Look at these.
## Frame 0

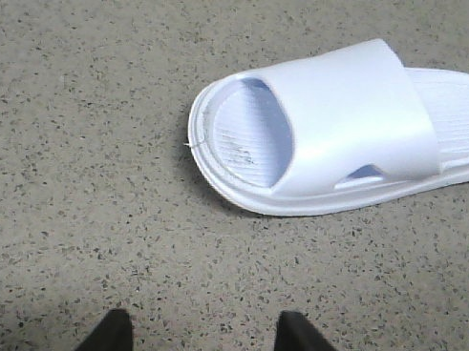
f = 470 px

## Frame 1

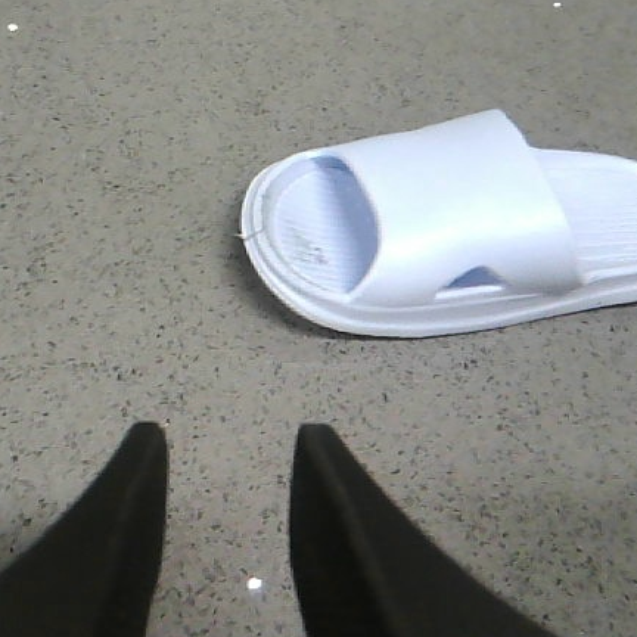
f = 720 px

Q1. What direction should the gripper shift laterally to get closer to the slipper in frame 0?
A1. right

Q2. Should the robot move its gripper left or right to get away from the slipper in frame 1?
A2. left

